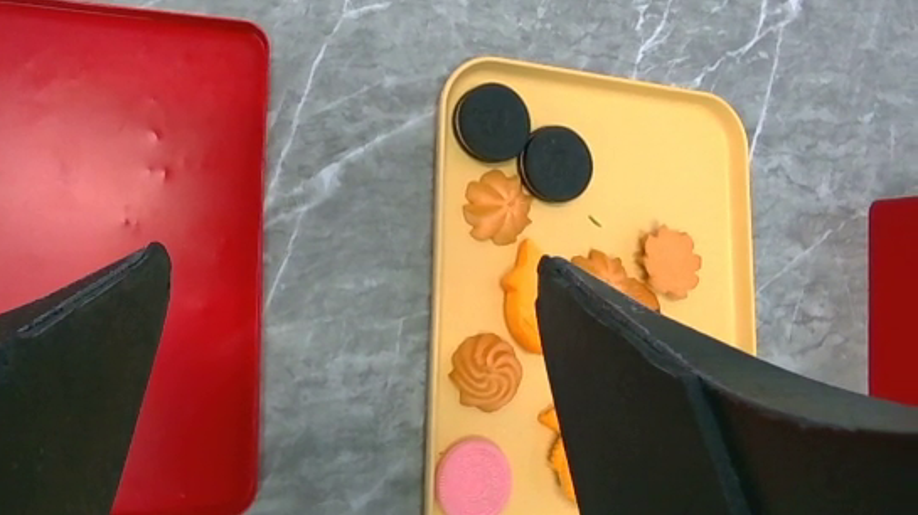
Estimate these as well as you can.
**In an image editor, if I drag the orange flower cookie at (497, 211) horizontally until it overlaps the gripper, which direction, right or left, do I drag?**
left

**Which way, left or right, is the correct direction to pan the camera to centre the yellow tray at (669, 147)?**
right

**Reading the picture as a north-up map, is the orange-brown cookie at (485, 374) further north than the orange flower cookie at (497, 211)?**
no

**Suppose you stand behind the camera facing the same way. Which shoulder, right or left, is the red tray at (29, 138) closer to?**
left

